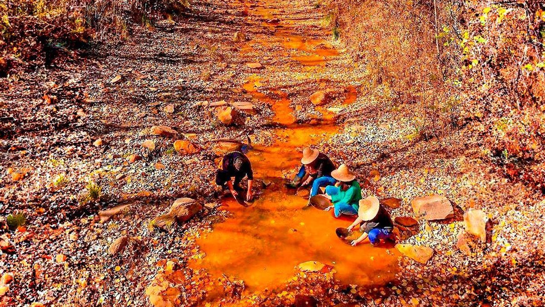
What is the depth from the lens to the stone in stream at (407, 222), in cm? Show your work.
Edge pixels: (394, 221), (417, 221)
True span across the view ~ 33.9 cm
Apparent span = 417 - 394 = 23 px
Focal length ~ 330 px
Depth = focal length * true span / apparent span = 330 * 33.9 / 23 = 486.4 cm
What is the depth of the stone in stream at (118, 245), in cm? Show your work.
Edge pixels: (109, 253), (127, 236)
True span across the view ~ 32.0 cm
Apparent span = sqrt((127 - 109)**2 + (253 - 236)**2) = 25 px
Depth = focal length * true span / apparent span = 330 * 32.0 / 25 = 422.4 cm
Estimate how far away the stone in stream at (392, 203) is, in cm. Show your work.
Edge pixels: (380, 200), (401, 204)
True span across the view ~ 32.4 cm
Apparent span = sqrt((401 - 380)**2 + (204 - 200)**2) = 21 px
Depth = focal length * true span / apparent span = 330 * 32.4 / 21 = 509.1 cm
